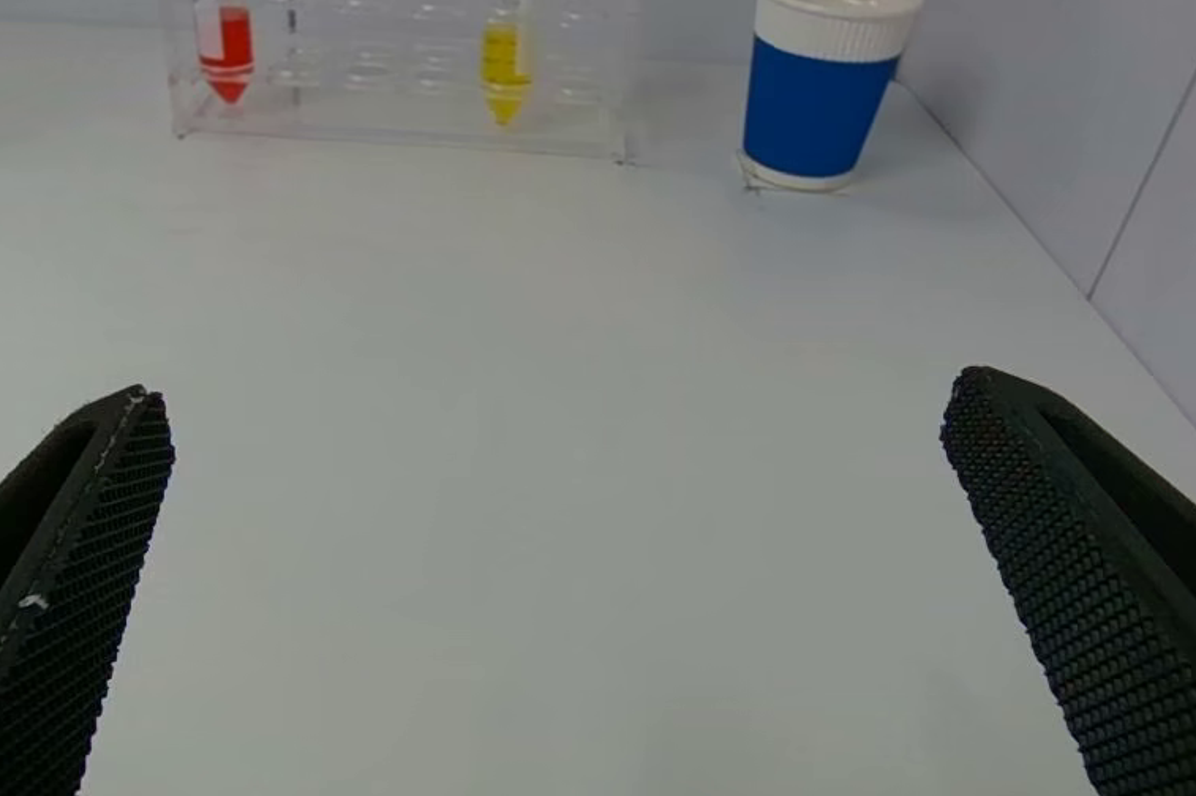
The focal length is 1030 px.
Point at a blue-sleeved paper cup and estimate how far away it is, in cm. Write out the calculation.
Pixel: (831, 22)
Edges: (750, 72), (885, 86)
Span in pixels = sqrt((885 - 750)^2 + (86 - 72)^2) = 136 px
Real span ≈ 6.2 cm
Distance = focal length * real span / span in pixels = 1030 * 6.2 / 136 = 47.0 cm
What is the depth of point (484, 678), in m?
0.26
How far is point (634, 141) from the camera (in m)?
0.56
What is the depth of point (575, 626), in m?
0.28
